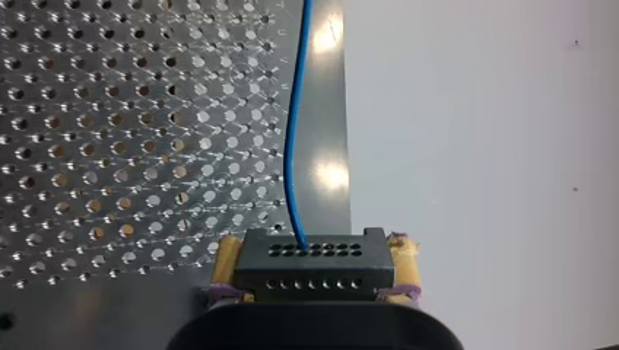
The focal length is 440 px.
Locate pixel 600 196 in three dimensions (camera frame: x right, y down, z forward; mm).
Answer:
(829, 25, 1263)

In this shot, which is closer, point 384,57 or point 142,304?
point 142,304

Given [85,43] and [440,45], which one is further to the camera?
[440,45]

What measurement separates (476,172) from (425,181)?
148mm

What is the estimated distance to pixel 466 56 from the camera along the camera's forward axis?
1126 mm

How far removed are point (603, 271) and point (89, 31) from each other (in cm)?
145.5

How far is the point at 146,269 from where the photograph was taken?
0.326m

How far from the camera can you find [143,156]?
31.9cm

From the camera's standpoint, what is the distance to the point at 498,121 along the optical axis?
1159 mm

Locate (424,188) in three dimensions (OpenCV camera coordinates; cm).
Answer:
(28.6, 0.4, 111.6)

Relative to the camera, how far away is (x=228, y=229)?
1.111 feet

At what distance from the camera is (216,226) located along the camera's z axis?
0.336 m

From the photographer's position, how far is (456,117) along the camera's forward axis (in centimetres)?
112.9

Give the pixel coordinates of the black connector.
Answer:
(314, 277)

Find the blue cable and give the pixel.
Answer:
[291, 146]

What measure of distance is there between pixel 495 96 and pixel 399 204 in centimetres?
38.6

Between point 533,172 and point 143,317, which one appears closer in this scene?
point 143,317

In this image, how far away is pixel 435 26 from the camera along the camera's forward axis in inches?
43.42

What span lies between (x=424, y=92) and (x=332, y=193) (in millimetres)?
829
